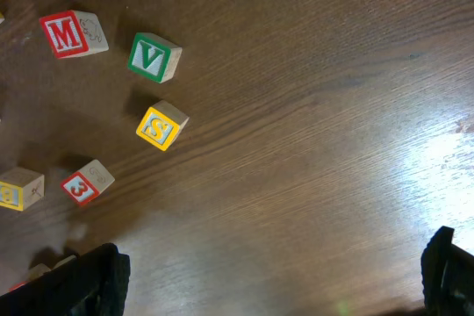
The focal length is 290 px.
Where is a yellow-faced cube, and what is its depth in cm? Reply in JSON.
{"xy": [164, 119], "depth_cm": 24.7}
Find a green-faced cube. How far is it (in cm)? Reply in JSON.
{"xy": [154, 53], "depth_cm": 22.6}
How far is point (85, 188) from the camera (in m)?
0.28
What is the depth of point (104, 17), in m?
0.24
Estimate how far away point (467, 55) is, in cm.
24.6
